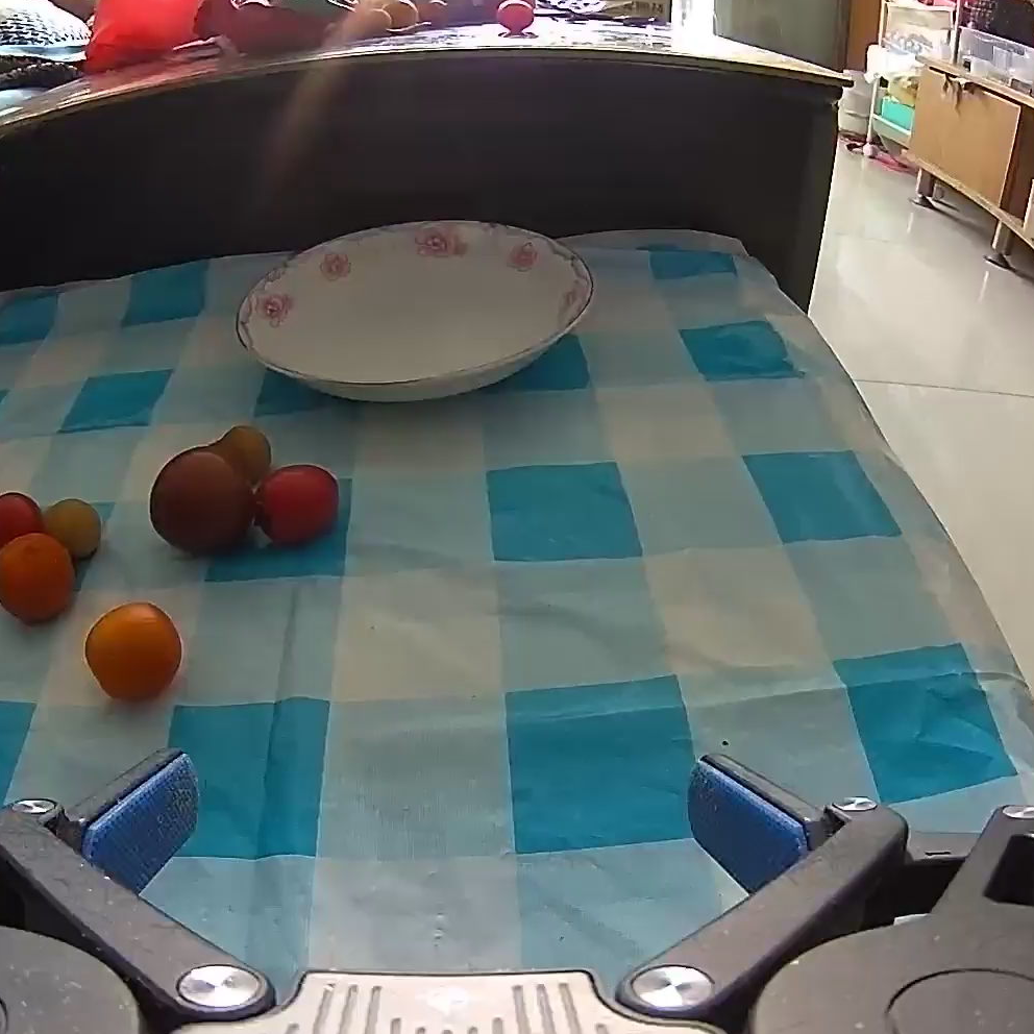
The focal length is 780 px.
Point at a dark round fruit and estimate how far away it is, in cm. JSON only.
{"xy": [201, 508], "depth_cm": 27.4}
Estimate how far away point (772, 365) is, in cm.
35.4
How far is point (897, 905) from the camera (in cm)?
7.4
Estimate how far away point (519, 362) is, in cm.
31.7
